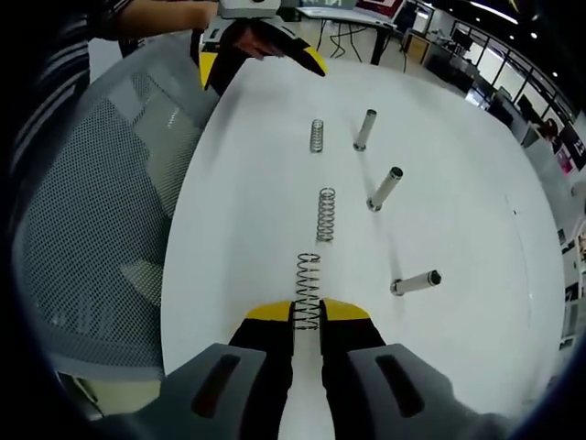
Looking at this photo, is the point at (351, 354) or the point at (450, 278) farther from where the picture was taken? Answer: The more distant is the point at (450, 278).
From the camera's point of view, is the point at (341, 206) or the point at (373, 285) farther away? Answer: It would be the point at (341, 206).
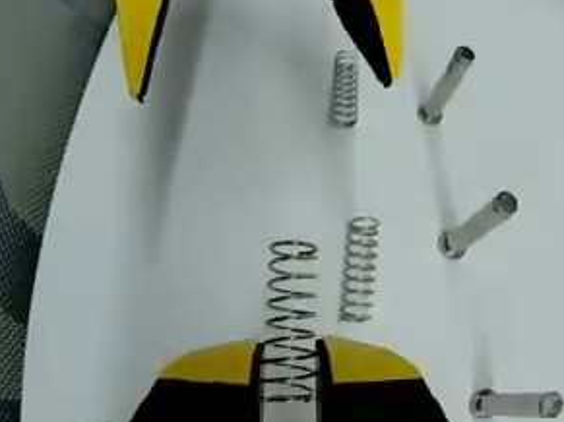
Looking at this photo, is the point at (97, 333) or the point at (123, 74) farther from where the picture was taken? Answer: The more distant is the point at (123, 74).
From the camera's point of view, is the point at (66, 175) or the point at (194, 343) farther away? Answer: It would be the point at (66, 175).
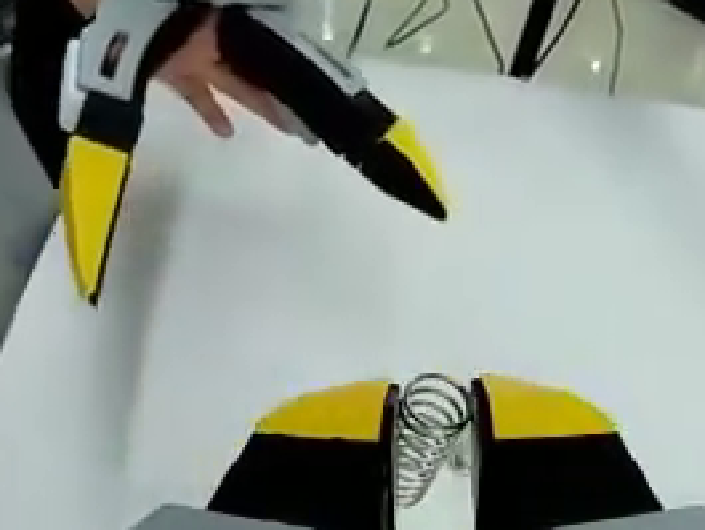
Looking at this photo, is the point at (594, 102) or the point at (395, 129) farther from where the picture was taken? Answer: The more distant is the point at (594, 102).
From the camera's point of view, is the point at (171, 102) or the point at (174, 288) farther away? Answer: It would be the point at (171, 102).
